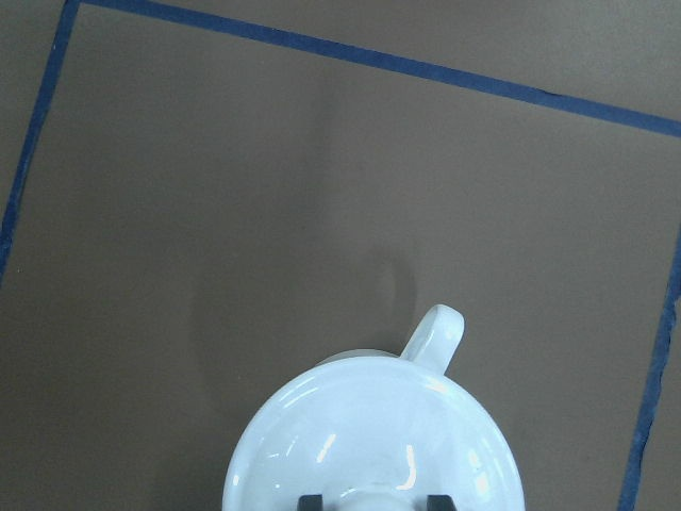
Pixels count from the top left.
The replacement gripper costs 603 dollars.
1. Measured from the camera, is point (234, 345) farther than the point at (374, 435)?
Yep
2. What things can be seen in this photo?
White dishware with a handle, blue tape, dark gripper tips
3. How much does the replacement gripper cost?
603 dollars
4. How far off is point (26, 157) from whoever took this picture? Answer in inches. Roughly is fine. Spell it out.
Twelve inches
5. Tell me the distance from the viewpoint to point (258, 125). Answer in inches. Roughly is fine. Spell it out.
Twelve inches
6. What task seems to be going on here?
Handling white dishware
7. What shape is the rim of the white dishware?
The rim is round.
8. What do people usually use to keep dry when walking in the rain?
An umbrella or raincoat
